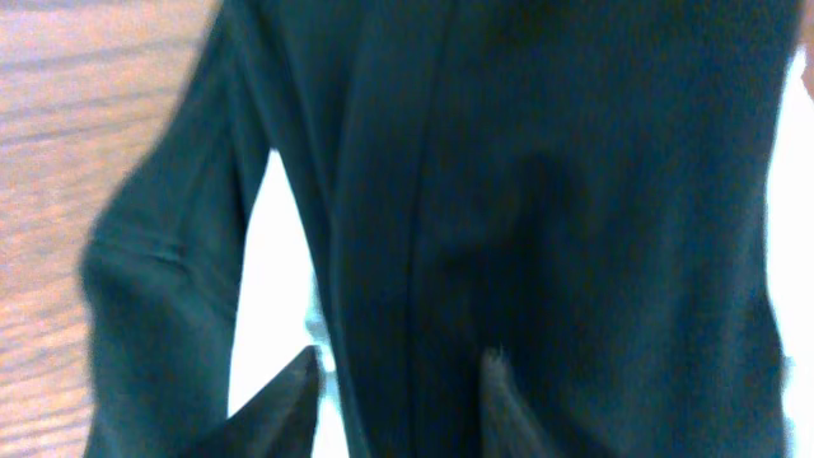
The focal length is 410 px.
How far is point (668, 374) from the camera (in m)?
0.11
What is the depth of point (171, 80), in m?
0.15
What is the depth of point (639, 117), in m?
0.11
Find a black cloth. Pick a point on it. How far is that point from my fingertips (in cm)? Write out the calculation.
Where the fingertips would meet: pixel (402, 378), depth ≈ 9.5 cm
Black cloth: pixel (522, 141), depth ≈ 11.4 cm
Ahead = object depth − fingertip depth = 11.4 − 9.5 = 1.9 cm
Right of the fingertips ≈ 3.3 cm
Down from the fingertips ≈ -5.8 cm
Straight-line distance = √(ahead² + right² + down²) = √(1.9² + 3.3² + (-5.8)²) = 6.9 cm
